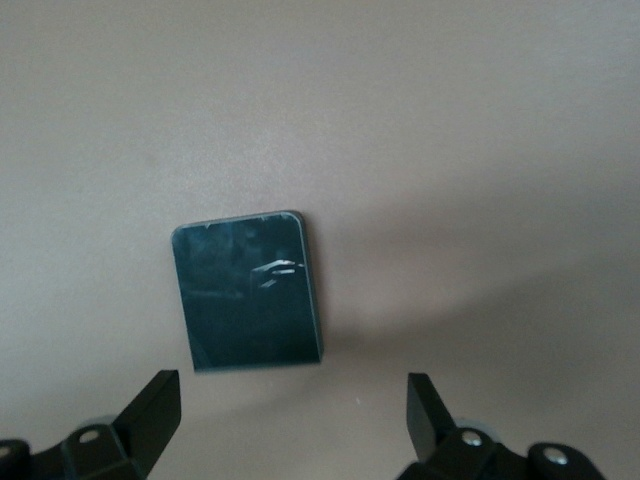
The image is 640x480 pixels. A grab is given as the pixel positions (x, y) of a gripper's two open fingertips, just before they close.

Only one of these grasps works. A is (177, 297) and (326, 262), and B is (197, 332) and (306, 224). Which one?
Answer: A

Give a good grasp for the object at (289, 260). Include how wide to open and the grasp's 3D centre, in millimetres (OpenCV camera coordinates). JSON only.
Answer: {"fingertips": [[177, 299], [329, 281]], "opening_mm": 90, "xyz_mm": [-40, 28, 219]}

